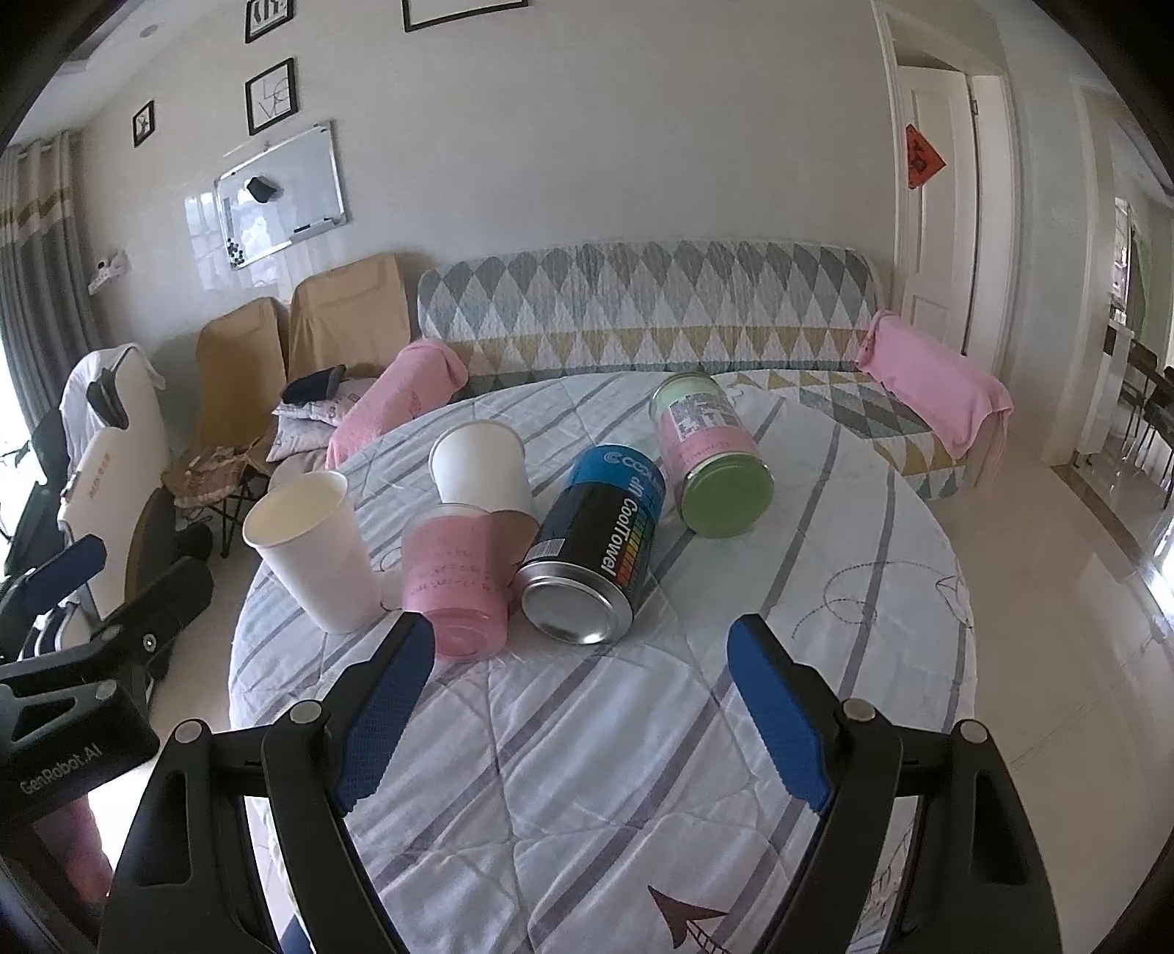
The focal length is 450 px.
longest side of the pink cup @ (450,568): 3.3 inches
width of the blue-and-black can @ (585,571) in scene: 2.4 inches
camera range to the blue-and-black can @ (585,571): 8.1 inches
farther from camera (the white paper cup @ (303,528) vs the striped cloth @ (556,783)): the white paper cup
